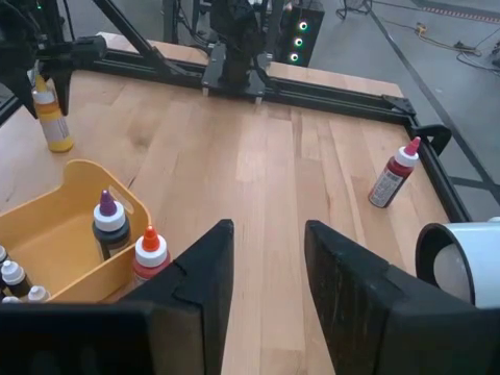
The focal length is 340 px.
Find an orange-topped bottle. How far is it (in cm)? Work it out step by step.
Pixel: (153, 255)
Endpoints: (135, 256), (169, 256)
Apparent size = 169 - 135 = 34 px
Real size: about 2.8 cm
Depth = focal length * real size / apparent size = 340 * 2.8 / 34 = 28.0 cm
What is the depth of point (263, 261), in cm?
41.3
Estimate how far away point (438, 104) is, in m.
2.745
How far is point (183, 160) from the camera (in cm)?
52.6
